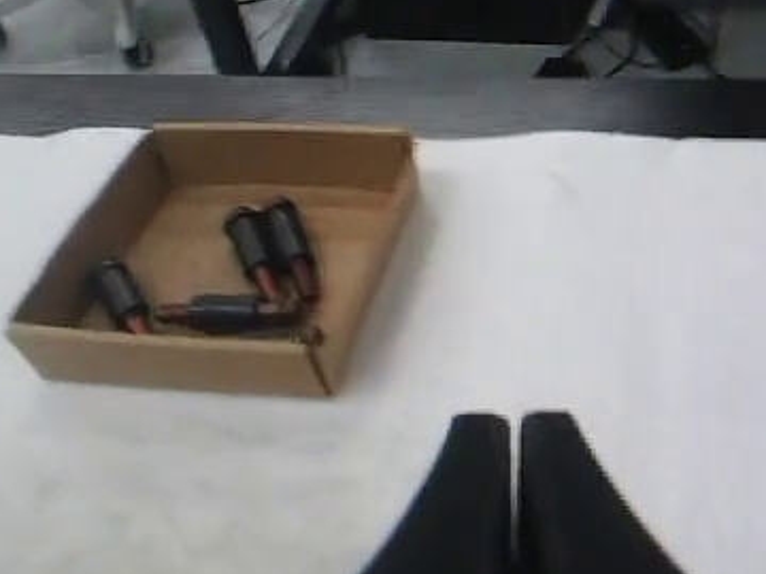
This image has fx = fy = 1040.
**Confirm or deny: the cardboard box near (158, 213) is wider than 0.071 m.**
Yes.

